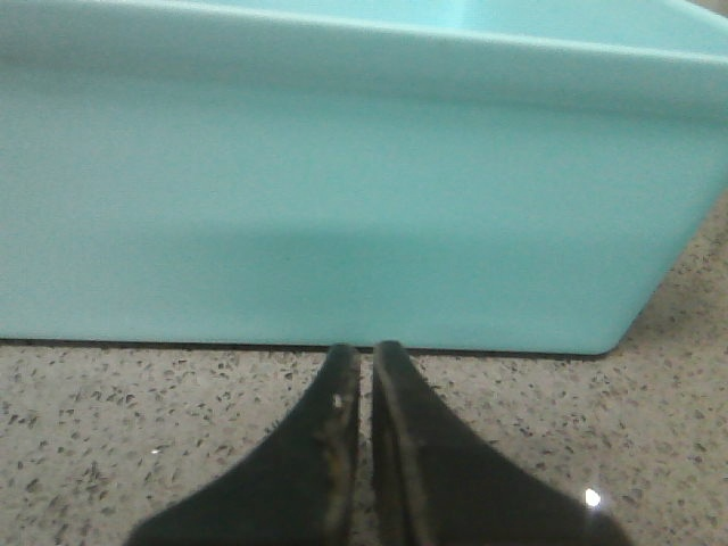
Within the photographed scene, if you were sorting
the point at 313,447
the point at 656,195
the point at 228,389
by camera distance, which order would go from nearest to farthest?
the point at 313,447 < the point at 656,195 < the point at 228,389

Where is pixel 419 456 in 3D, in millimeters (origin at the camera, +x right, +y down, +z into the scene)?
(7, 26, 72)

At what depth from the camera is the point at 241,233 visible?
0.483 feet

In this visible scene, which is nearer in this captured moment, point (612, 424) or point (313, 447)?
point (313, 447)

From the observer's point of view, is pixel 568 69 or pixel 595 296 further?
pixel 595 296

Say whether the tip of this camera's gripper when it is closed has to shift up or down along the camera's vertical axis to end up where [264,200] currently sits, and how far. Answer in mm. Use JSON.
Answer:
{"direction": "up", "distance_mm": 45}

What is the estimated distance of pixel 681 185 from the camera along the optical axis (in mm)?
144

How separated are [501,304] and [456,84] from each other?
0.073 metres

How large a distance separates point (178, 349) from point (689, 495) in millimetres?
153

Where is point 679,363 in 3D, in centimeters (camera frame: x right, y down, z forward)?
(11.0, 3.9, 19.7)

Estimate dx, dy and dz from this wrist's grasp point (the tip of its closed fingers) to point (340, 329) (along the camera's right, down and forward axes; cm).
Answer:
(-0.7, -0.9, 5.7)

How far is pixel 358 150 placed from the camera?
0.434 feet

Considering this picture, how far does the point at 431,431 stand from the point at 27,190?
11.3 cm

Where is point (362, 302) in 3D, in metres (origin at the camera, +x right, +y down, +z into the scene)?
(-0.001, 0.015, 0.166)

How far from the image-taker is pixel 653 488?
0.156 meters

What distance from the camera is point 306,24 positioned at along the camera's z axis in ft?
0.370

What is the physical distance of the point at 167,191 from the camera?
137 millimetres

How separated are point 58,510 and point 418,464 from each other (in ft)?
0.349

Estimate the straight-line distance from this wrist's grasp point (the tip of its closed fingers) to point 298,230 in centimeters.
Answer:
5.2

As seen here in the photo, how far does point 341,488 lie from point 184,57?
0.303 feet

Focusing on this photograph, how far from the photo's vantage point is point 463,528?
5.3 cm

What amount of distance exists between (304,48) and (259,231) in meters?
0.050

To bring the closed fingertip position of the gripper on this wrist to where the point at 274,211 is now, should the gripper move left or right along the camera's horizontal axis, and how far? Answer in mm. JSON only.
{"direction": "left", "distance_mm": 23}

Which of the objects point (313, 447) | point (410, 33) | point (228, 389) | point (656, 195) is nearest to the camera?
point (313, 447)

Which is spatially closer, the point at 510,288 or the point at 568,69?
the point at 568,69

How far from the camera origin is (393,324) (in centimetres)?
17.3

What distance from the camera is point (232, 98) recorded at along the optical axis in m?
0.123
